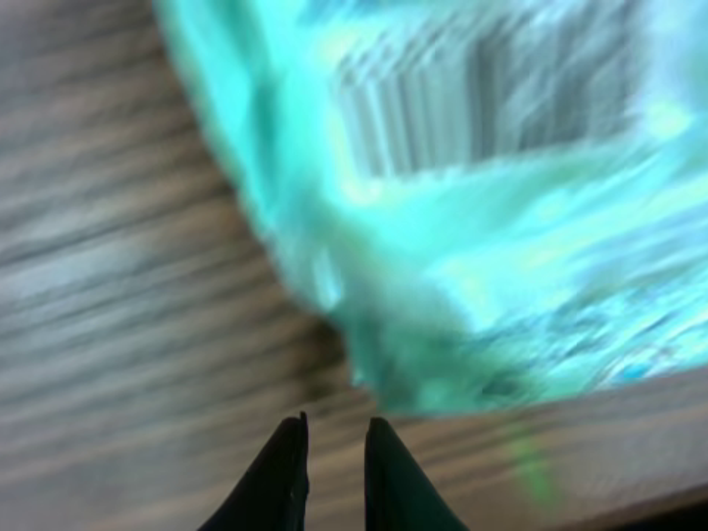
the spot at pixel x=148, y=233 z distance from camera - 73 mm.
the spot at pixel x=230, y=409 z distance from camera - 107 mm.
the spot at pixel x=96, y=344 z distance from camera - 86 mm.
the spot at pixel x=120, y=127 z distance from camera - 61 mm.
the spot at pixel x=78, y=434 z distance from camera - 103 mm.
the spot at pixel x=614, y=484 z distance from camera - 176 mm.
